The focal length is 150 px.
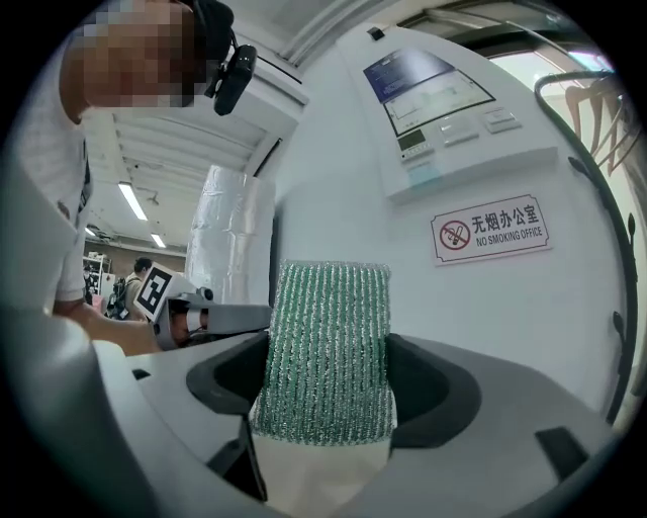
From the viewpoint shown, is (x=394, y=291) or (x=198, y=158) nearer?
(x=394, y=291)

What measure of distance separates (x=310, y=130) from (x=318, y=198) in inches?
23.68

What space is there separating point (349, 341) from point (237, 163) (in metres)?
2.23

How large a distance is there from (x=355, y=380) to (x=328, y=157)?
76.6 cm

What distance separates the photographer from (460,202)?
25.9 centimetres

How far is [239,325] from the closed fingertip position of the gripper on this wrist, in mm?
84

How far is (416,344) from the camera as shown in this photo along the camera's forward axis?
0.06 m

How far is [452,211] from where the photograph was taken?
273 millimetres

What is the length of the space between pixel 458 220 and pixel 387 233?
0.569 feet

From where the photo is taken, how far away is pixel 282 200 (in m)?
0.86

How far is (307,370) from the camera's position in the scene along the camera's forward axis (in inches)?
2.72

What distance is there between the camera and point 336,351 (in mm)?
75

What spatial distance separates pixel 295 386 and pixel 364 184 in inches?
20.50

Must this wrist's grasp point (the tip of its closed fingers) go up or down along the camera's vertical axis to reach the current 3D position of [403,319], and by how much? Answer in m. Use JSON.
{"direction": "down", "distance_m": 0.086}

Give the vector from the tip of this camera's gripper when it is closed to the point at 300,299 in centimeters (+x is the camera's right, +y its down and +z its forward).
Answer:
(-0.8, -2.7, -1.3)

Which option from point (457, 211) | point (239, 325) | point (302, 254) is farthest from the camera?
point (302, 254)

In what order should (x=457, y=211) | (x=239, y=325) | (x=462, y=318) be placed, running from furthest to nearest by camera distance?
(x=457, y=211), (x=462, y=318), (x=239, y=325)

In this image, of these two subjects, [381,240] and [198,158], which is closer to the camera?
[381,240]

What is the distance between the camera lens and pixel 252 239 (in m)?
0.66

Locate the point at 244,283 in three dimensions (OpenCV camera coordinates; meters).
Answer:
(-0.341, 0.104, 0.594)

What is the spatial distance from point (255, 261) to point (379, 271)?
2.122ft

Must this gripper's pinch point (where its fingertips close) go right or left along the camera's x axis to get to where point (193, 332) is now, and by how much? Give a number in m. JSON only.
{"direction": "left", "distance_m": 0.141}

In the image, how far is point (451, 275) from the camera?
26.2cm

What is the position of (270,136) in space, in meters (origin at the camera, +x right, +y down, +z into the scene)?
(-0.523, -1.176, 1.181)

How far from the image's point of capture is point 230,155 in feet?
4.71

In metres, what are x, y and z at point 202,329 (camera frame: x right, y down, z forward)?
(-0.137, 0.079, 0.135)

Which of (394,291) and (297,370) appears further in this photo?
(394,291)
